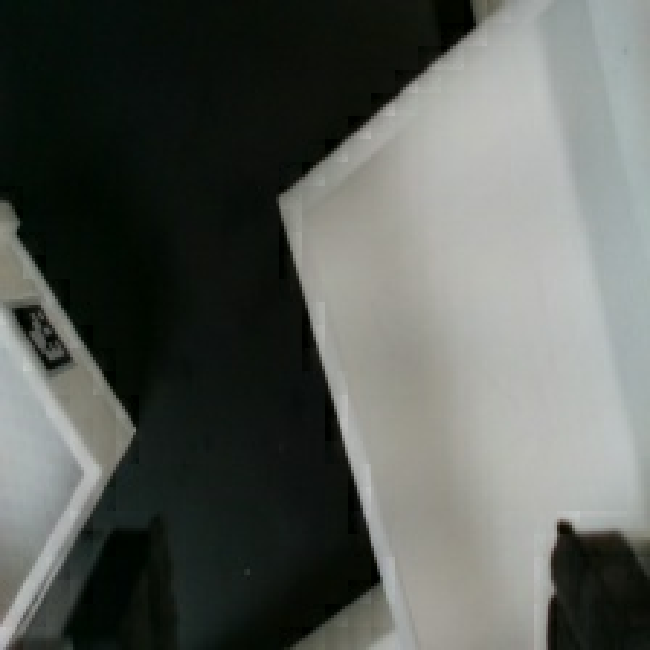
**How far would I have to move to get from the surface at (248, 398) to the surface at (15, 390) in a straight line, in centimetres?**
~10.8 centimetres.

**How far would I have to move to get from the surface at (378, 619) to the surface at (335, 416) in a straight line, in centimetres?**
~5.8 centimetres.

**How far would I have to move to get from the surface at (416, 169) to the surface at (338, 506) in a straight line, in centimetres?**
~10.2 centimetres.

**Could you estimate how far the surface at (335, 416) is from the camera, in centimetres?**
~23.0 centimetres.

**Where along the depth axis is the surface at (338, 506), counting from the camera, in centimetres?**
~23.3 centimetres.

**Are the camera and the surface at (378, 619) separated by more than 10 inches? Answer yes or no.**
No.

